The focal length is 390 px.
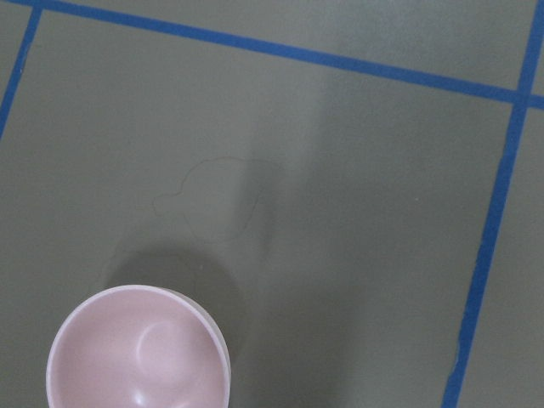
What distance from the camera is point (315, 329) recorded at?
0.288m

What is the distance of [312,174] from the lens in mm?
297

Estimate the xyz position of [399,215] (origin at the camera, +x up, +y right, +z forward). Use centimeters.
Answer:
(-0.9, 9.3, 28.7)

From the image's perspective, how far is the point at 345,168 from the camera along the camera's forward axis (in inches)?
11.58

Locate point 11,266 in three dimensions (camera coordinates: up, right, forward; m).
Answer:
(-0.053, -0.215, 0.322)

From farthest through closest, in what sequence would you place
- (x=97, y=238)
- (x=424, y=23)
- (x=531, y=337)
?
(x=97, y=238) → (x=424, y=23) → (x=531, y=337)

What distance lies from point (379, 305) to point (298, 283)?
0.198 feet

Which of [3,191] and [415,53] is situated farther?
[3,191]

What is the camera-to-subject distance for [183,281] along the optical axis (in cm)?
30.4

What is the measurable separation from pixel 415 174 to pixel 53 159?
0.948ft

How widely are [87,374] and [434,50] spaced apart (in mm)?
342

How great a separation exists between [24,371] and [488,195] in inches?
15.02

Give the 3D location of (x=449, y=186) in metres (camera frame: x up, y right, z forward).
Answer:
(0.012, 0.128, 0.284)

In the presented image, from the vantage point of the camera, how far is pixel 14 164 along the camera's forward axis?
0.328 m

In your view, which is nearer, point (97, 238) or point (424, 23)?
point (424, 23)

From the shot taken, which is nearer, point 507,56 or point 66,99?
point 507,56

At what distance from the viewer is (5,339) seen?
0.317 meters

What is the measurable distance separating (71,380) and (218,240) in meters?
0.136

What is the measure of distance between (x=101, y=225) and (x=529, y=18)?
36.0 centimetres

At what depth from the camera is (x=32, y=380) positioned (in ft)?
1.022

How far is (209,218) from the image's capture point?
0.305 metres

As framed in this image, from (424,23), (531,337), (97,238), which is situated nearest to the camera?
(531,337)

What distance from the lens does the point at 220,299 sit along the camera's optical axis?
299 millimetres
